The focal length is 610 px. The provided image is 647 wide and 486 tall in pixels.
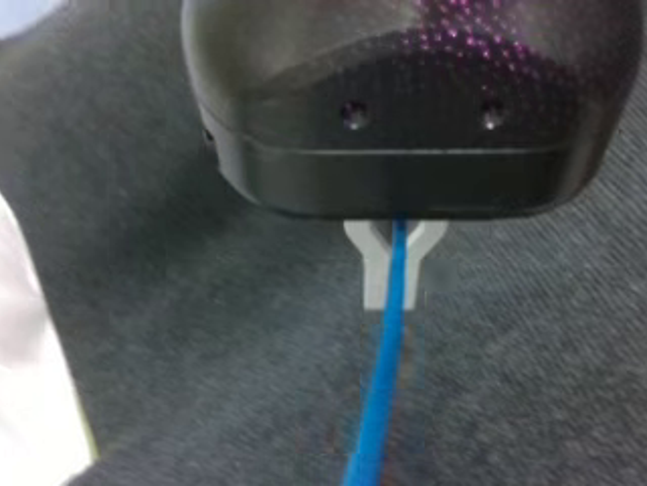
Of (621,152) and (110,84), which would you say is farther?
(110,84)

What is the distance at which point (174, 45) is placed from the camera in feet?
2.137

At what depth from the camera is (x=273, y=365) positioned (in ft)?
1.564

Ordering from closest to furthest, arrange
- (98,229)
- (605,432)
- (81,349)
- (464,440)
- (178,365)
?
1. (605,432)
2. (464,440)
3. (178,365)
4. (81,349)
5. (98,229)

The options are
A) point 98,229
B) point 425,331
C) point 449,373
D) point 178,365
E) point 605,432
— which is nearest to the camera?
point 605,432

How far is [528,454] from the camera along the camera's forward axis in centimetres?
31.3

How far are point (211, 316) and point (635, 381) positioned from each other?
0.369 m

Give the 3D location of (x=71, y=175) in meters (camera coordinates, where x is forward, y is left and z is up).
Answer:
(0.659, 0.264, 0.071)

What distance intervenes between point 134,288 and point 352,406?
314 mm

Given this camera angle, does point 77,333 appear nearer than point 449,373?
No

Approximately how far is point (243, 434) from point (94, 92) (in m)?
0.414

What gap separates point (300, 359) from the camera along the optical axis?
459 mm

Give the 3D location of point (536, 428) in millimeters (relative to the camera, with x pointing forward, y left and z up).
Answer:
(316, -112, -97)

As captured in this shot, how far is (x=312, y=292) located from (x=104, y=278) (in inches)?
9.71

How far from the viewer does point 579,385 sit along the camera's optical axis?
314 mm

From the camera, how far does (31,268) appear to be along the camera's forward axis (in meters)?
0.634

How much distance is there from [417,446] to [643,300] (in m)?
0.146

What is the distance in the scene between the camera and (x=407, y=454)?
349 millimetres

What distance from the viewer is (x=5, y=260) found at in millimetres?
603

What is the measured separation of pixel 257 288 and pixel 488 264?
0.754ft

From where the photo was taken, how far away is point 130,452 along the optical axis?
0.509 m

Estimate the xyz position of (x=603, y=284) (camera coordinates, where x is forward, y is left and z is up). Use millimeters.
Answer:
(334, -154, -23)

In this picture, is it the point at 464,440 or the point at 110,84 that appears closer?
the point at 464,440
